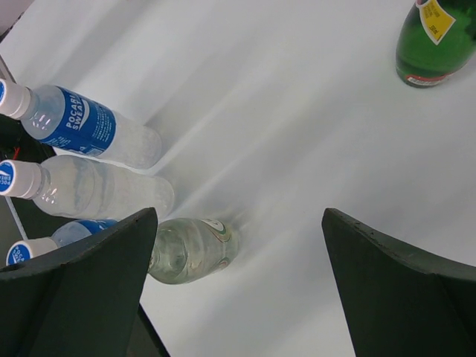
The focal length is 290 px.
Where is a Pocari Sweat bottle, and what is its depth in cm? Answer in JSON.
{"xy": [63, 119], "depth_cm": 28.5}
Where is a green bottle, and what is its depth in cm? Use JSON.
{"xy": [436, 42], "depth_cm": 24.4}
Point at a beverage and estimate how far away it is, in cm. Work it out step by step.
Pixel: (192, 248)
Edge pixels: (192, 280), (196, 219)
Apparent size = sqrt((196 - 192)**2 + (280 - 219)**2) = 61 px
True size ~ 5.8 cm
Distance = focal length * true size / apparent size = 290 * 5.8 / 61 = 27.6 cm
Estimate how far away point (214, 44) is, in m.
0.43
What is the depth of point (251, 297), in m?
0.36
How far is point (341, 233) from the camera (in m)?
0.12
